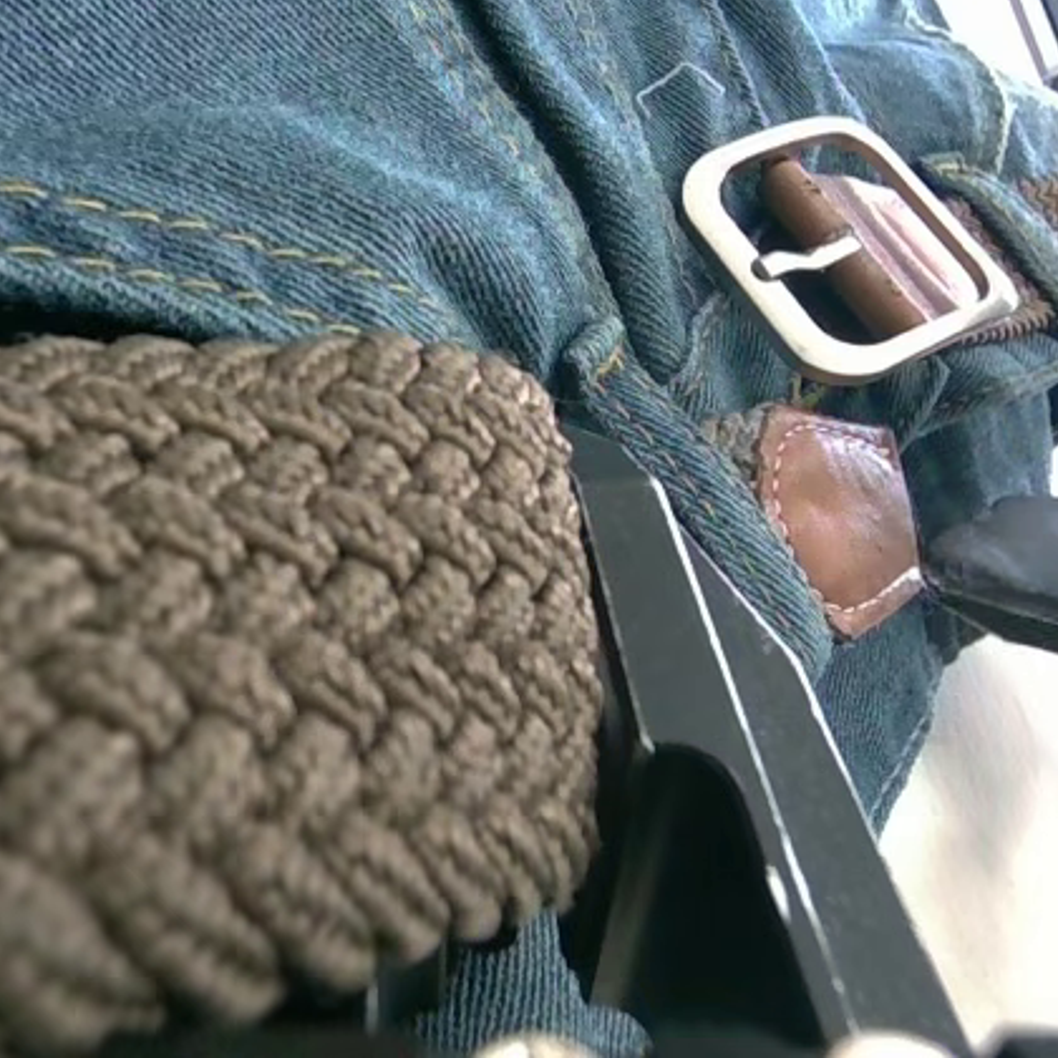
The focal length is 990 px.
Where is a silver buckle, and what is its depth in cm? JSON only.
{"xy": [832, 358], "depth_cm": 13.0}
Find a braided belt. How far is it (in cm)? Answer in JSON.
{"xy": [64, 693], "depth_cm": 4.4}
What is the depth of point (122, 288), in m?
0.074
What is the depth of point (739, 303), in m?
0.134
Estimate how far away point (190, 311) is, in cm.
7.5
